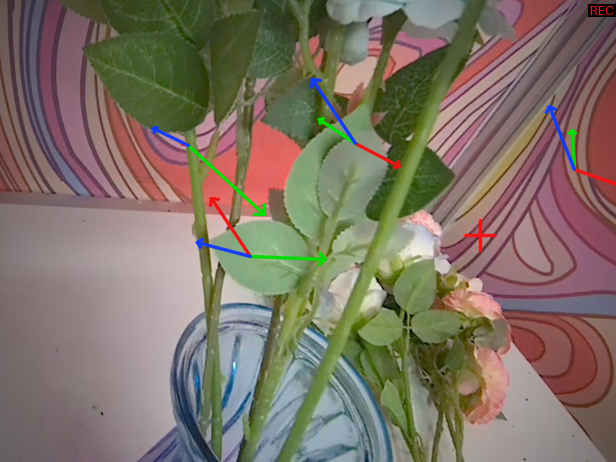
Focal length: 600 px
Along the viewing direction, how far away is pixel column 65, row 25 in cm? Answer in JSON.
{"value_cm": 51.2}
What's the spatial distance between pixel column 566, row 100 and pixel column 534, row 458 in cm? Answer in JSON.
{"value_cm": 42.1}
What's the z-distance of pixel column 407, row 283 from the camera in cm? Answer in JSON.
{"value_cm": 67.0}
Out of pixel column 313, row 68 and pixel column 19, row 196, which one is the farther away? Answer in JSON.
{"value": "pixel column 19, row 196"}
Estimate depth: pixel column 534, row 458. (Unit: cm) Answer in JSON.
{"value_cm": 69.7}
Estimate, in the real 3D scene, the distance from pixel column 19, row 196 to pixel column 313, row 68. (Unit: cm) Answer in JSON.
{"value_cm": 46.5}
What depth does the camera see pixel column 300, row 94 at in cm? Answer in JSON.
{"value_cm": 23.8}
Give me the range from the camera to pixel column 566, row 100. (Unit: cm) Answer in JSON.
{"value_cm": 86.8}
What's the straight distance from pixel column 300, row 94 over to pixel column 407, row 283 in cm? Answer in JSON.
{"value_cm": 45.3}
